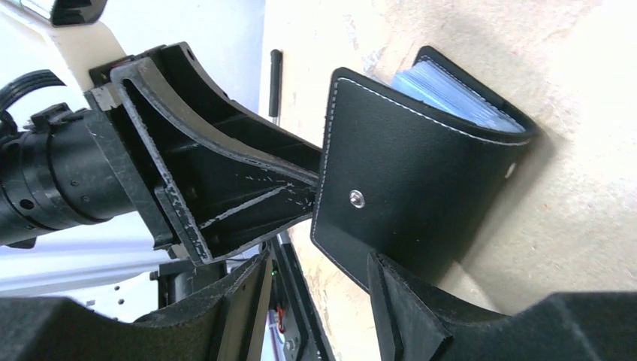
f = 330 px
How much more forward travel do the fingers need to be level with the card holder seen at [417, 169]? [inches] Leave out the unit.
0.3
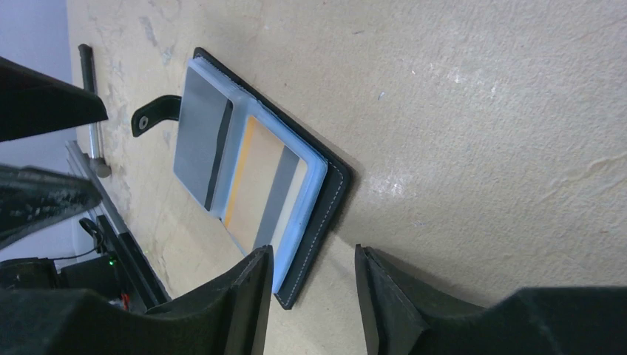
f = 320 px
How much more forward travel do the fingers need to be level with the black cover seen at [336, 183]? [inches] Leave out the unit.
1.1
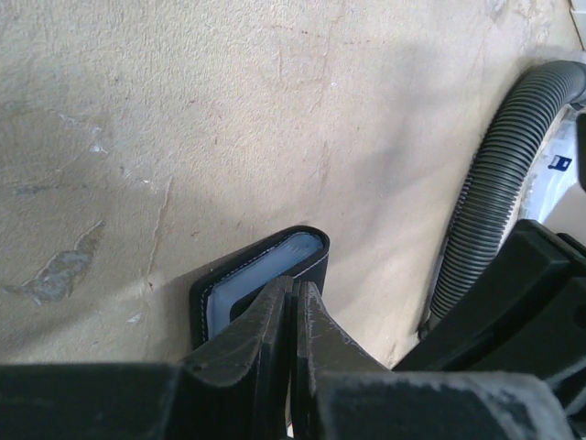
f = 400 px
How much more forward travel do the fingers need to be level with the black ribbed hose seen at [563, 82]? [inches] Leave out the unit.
10.6
